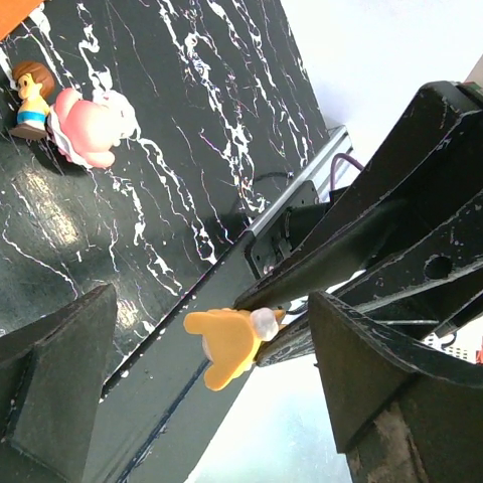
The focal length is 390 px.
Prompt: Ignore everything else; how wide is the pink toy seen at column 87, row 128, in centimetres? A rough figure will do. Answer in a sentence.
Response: To grasp the pink toy seen at column 87, row 128, the gripper must open about 7 centimetres.

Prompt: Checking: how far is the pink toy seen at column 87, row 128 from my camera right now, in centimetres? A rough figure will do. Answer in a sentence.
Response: Along the camera's viewing axis, the pink toy seen at column 87, row 128 is 27 centimetres out.

